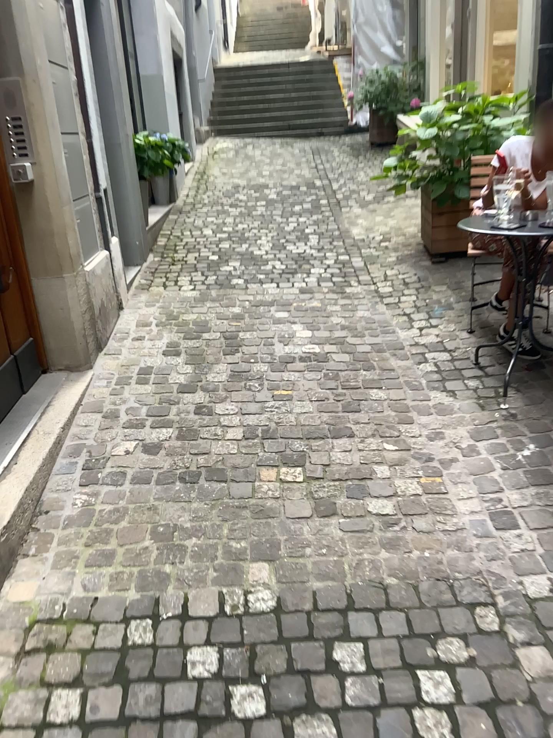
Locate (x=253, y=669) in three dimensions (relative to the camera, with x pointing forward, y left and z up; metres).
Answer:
(1.60, 0.06, -0.80)

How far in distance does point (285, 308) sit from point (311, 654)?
2460 millimetres

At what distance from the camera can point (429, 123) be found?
3.92 metres

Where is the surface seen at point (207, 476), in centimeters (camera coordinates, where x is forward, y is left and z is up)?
(234, 26, -43)

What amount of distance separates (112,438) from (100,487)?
0.32 m

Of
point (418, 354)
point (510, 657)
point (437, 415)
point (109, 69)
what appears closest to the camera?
point (510, 657)

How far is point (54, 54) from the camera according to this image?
9.46ft

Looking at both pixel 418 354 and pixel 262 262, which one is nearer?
pixel 418 354

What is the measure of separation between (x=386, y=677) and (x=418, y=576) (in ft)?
1.20

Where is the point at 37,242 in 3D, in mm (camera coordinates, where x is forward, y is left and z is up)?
(2848, 1098, 548)

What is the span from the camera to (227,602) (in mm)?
1791

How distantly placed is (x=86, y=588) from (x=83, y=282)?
173cm

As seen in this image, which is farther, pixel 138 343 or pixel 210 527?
pixel 138 343

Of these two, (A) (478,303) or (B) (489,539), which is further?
(A) (478,303)

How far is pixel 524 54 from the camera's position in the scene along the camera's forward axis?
164 inches

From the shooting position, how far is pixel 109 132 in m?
4.23

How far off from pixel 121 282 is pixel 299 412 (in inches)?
74.0

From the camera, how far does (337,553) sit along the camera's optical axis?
196 centimetres

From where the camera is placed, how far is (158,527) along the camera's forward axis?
208 centimetres

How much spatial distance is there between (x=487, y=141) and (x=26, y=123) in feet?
8.87

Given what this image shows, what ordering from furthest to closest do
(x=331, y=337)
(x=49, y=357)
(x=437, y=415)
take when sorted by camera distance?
(x=331, y=337)
(x=49, y=357)
(x=437, y=415)

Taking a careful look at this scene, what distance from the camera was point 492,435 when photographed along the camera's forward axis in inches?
99.3

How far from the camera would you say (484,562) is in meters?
1.92
